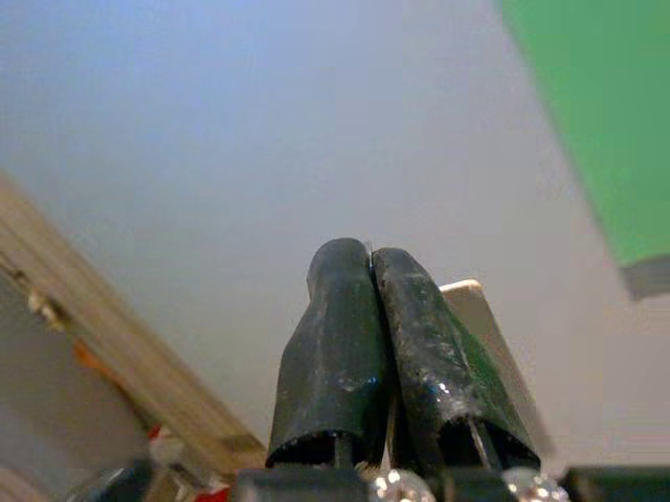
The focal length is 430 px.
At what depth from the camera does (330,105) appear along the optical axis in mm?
348

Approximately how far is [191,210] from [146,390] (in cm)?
71.6

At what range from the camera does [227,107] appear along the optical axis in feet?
1.258

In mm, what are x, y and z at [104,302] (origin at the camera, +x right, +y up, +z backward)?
(-469, -115, -856)

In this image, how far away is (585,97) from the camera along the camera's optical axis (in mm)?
278

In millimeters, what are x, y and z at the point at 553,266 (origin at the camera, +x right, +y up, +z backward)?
(184, -17, -356)

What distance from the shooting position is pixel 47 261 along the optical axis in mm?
909

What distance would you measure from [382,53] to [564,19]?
0.387 ft

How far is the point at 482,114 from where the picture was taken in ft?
1.016

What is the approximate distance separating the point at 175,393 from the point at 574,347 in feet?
2.784

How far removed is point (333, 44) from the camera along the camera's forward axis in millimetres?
320

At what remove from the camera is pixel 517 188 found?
331 millimetres

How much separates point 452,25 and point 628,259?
223 millimetres

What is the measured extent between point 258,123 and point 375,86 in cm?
11.6

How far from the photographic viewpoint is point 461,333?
6.4cm

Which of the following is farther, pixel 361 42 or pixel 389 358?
pixel 361 42

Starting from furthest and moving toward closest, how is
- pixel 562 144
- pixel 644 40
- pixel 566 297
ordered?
pixel 566 297 > pixel 562 144 > pixel 644 40

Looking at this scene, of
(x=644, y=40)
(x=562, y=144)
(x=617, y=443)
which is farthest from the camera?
(x=617, y=443)

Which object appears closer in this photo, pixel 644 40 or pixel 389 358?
pixel 389 358

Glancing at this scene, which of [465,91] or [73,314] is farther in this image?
[73,314]

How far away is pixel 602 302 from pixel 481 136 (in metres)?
0.181

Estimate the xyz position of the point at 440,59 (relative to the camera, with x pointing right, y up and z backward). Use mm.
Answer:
(74, 132, -299)

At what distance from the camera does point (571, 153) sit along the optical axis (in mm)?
301
